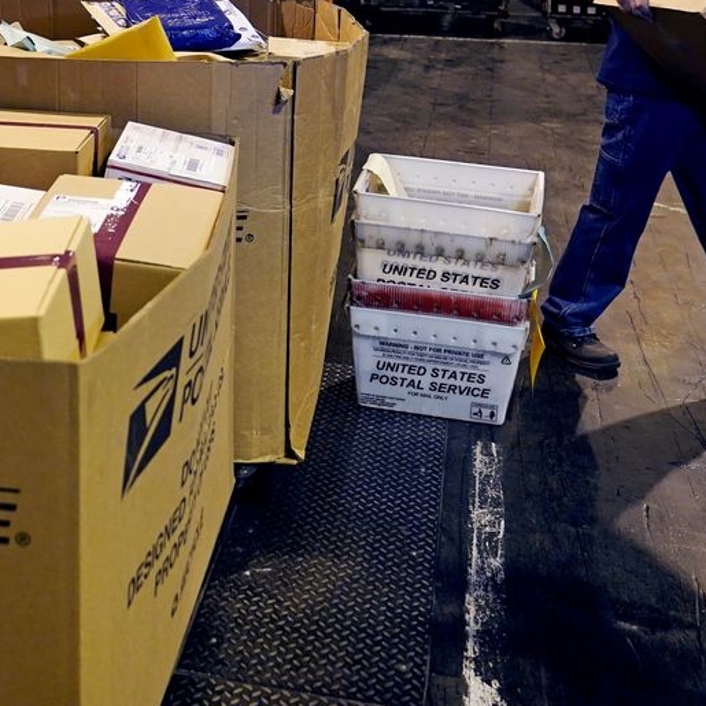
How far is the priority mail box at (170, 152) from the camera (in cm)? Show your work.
Endpoints: (111, 150), (234, 166)
Physical size ≈ 18.4 cm
Size in the image = √((234 − 111)² + (166 − 150)²) = 124 px
Focal length ≈ 1240 px
Distance = focal length × physical size / size in the image = 1240 × 18.4 / 124 = 184.0 cm
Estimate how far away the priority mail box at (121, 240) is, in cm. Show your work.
Endpoints: (101, 292), (227, 189)
Physical size ≈ 20.3 cm
Size in the image = √((227 − 101)² + (292 − 189)²) = 163 px
Distance = focal length × physical size / size in the image = 1240 × 20.3 / 163 = 154.4 cm
